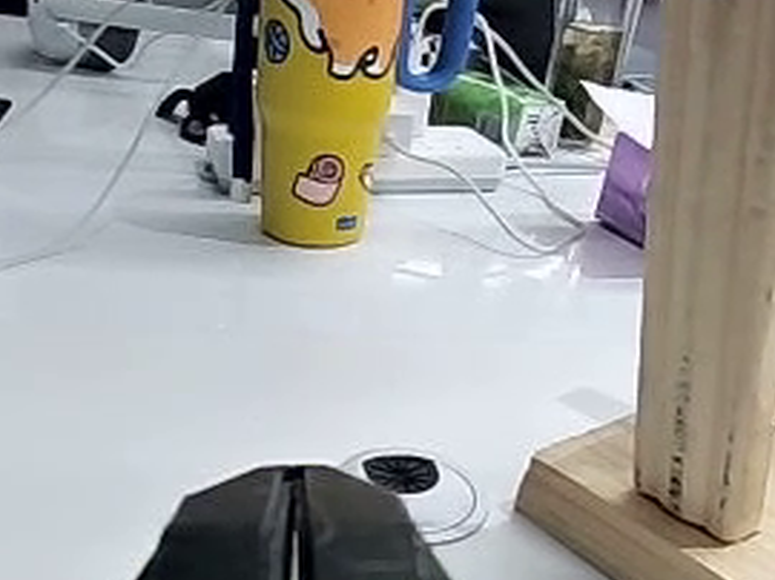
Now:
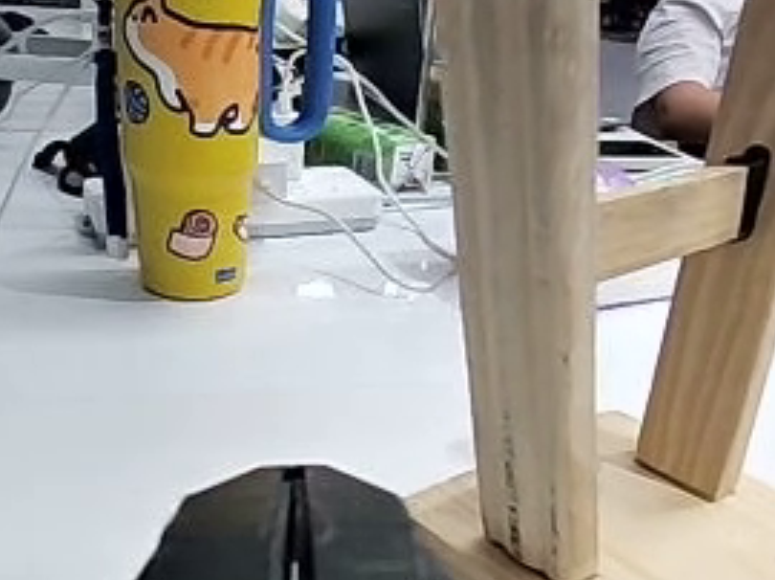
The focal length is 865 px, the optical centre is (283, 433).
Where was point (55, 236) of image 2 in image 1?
[178, 180]
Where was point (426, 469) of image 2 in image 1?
[556, 426]
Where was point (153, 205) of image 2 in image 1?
[282, 148]
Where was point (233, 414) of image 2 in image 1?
[356, 355]
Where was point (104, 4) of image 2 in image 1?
out of view
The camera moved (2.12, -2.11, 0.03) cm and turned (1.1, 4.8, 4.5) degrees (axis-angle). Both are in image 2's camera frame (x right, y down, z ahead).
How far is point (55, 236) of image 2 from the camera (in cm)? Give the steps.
Match in image 1: (178, 180)
Lens distortion: small
With the camera's turn undone = (178, 180) rotated by (-1.1, -4.8, -4.5) degrees = (85, 206)
Shift in x = 85 − 55 = 30 px
Pixels from centre = 85 − 283 = -198 px
Depth = (focal length × move right − pixels from centre × move ahead) ÷ shift = (865 × 2.12 − (-198) × 0.03) ÷ 30 = (1833.8 − (-5.94)) ÷ 30 = 1839.74 ÷ 30 = 61.3 cm
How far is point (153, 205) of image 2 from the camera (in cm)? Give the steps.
Match in image 1: (282, 148)
Lens distortion: small
With the camera's turn undone = (282, 148) rotated by (-1.1, -4.8, -4.5) degrees = (188, 169)
Shift in y = 169 − 205 = -36 px
Pixels from centre = 169 − 433 = -264 px
Depth = (focal length × move down − pixels from centre × move ahead) ÷ shift = (865 × (-2.11) − (-264) × 0.03) ÷ (-36) = (-1825.15 − (-7.92)) ÷ (-36) = -1817.23 ÷ (-36) = 50.5 cm
